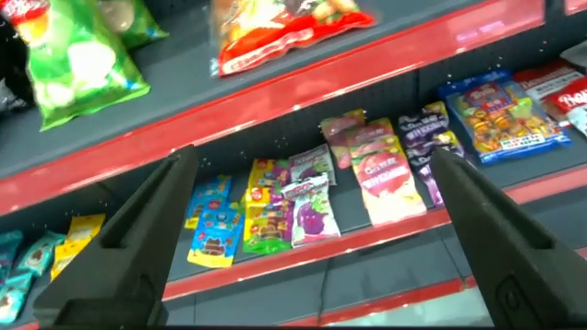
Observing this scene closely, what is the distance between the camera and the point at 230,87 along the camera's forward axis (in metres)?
0.328

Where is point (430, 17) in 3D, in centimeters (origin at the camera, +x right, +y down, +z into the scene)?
(13.2, -14.2, 29.6)

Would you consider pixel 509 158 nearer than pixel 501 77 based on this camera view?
Yes

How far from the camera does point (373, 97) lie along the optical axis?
28.85 inches

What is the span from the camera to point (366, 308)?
900mm

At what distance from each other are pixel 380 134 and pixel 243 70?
463mm

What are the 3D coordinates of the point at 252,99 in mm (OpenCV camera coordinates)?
(-43, -69, 325)

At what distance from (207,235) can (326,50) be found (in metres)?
0.512

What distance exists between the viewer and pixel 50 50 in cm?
35.6

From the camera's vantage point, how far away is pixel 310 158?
0.761m

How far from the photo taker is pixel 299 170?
0.747 meters

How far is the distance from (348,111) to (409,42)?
45.1 cm

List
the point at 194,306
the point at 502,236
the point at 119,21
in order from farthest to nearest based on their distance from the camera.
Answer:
the point at 194,306 → the point at 119,21 → the point at 502,236

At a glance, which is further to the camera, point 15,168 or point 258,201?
point 258,201

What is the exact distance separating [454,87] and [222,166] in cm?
60.3

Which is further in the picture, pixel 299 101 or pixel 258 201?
pixel 258 201

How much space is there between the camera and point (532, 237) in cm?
8.3

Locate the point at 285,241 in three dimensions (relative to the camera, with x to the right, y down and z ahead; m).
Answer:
(-0.016, 0.163, 0.640)

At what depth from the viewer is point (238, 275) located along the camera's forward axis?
65.5cm

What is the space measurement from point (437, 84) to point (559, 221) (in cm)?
57.6

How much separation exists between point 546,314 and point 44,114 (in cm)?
50.7

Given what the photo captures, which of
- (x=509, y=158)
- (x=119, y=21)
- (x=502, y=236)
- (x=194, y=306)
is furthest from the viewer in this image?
(x=194, y=306)

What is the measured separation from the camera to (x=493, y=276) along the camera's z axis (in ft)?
0.291
